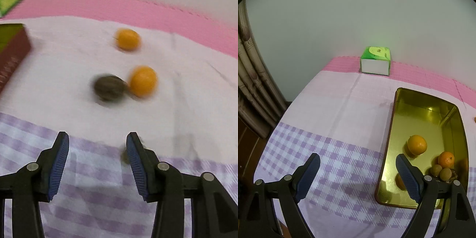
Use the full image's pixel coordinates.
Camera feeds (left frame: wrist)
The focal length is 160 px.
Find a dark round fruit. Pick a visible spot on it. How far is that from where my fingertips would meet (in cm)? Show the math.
Where the fingertips would meet: pixel (98, 139), depth ≈ 12.9 cm
Dark round fruit: pixel (110, 88), depth ≈ 17.4 cm
Ahead = object depth - fingertip depth = 17.4 - 12.9 = 4.5 cm
Right of the fingertips ≈ 1.3 cm
Down from the fingertips ≈ -4.5 cm
Total distance = √(ahead² + right² + down²) = √(4.5² + 1.3² + (-4.5)²) = 6.5 cm
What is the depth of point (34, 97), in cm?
20.2
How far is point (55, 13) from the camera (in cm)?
33.9
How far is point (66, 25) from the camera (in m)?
0.303
